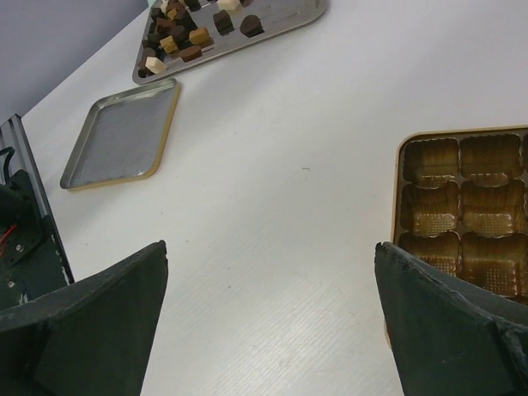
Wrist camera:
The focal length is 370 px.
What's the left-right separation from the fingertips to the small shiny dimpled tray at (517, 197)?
Right: 0.180 meters.
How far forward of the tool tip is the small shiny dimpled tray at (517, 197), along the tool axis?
0.095 meters.
